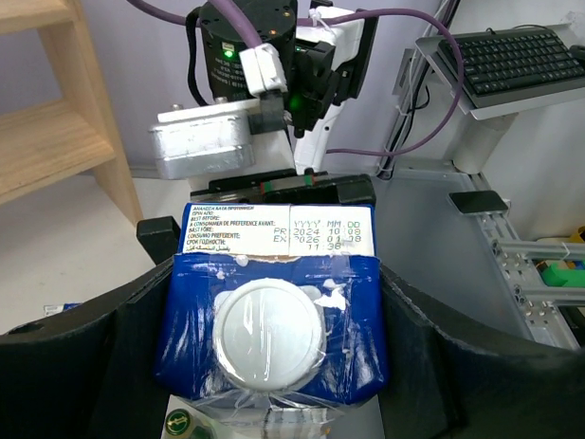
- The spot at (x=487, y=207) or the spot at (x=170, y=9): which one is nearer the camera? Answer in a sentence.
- Comparing the spot at (x=487, y=207) with the spot at (x=170, y=9), the nearer to the camera is the spot at (x=170, y=9).
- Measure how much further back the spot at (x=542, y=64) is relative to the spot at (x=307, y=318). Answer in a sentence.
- The depth of the spot at (x=542, y=64) exceeds that of the spot at (x=307, y=318) by 60.1 cm.
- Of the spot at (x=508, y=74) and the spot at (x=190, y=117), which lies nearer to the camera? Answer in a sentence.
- Between the spot at (x=190, y=117) and the spot at (x=508, y=74), the nearer to the camera turns out to be the spot at (x=190, y=117).
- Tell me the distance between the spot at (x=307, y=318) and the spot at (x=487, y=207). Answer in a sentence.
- A string stretched from the spot at (x=307, y=318) to the spot at (x=487, y=207) would measure 96.0 cm.
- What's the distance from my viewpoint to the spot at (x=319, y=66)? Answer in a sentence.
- The distance from the camera to the spot at (x=319, y=66) is 30.3 cm.
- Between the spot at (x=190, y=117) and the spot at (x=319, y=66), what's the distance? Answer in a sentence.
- The distance separating the spot at (x=190, y=117) and the spot at (x=319, y=66) is roughly 18.0 cm.
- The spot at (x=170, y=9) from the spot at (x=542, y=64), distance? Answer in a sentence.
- distance from the spot at (x=170, y=9) to the spot at (x=542, y=64) is roughly 69.7 cm
